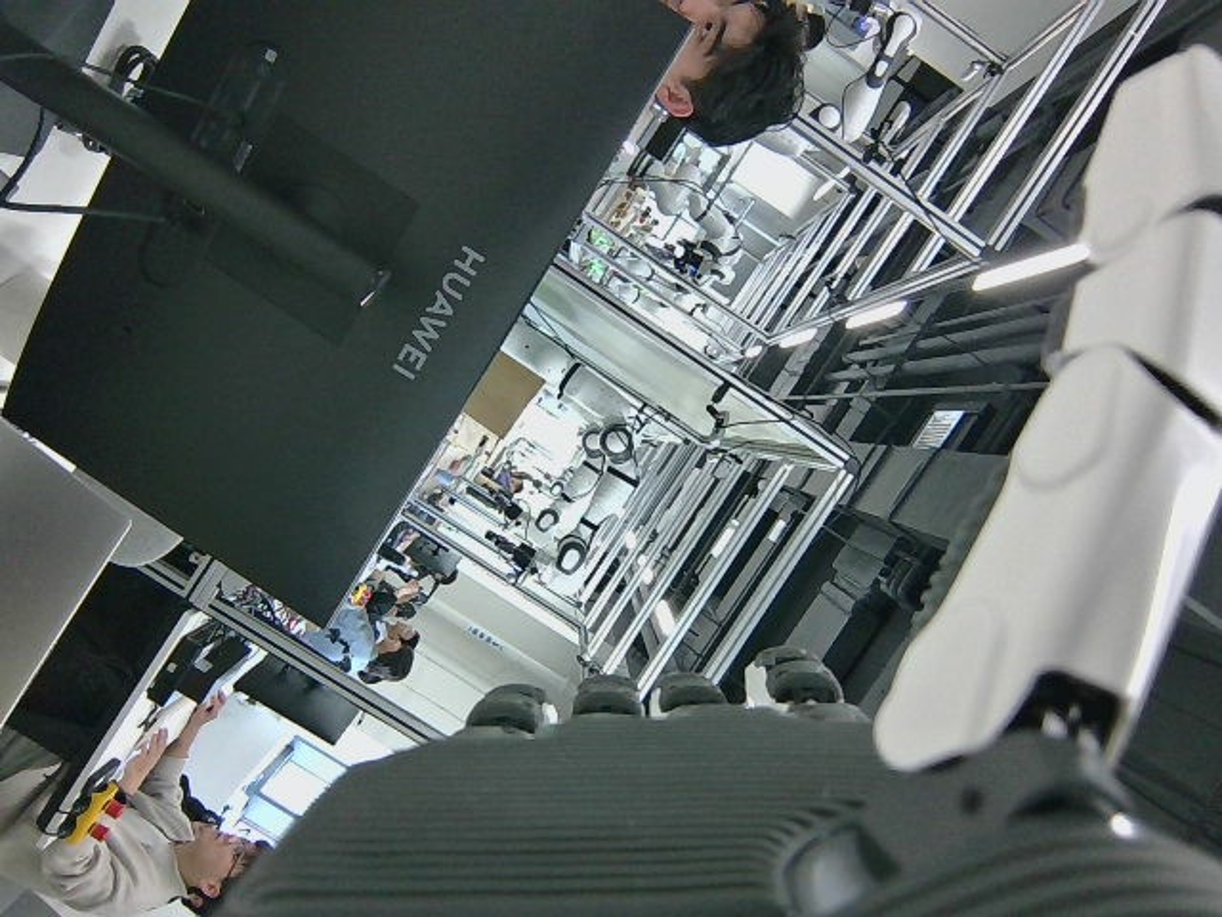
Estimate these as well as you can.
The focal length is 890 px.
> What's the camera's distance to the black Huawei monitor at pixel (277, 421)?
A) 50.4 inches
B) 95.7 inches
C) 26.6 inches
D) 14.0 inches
C
